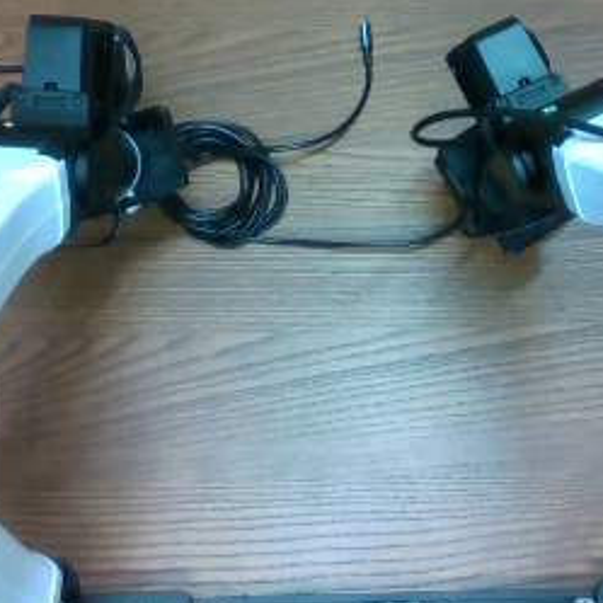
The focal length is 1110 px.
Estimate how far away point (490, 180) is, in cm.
80.4
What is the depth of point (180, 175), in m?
0.825
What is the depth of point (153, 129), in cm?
82.9
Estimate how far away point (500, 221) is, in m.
0.845
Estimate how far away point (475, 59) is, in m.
0.758
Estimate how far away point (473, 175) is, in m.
0.849
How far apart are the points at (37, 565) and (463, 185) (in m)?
0.403
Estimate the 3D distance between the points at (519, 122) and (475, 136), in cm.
17.0
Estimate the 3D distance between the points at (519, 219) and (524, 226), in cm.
0.7
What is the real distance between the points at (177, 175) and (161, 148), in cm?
2.4
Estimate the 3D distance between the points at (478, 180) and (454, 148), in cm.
3.4
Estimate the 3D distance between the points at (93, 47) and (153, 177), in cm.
13.2
